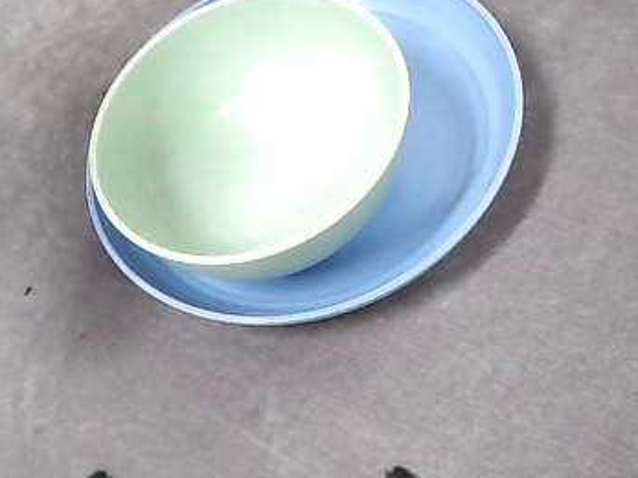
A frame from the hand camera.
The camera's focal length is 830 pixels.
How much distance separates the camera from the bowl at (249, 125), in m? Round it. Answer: about 0.40 metres
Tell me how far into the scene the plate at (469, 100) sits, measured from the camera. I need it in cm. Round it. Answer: about 39 centimetres
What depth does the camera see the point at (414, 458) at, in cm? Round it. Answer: about 31 centimetres
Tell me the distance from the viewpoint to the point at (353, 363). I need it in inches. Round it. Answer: about 13 inches
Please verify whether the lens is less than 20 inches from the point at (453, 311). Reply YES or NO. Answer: YES
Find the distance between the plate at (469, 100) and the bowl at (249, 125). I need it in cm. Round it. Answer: about 10 centimetres
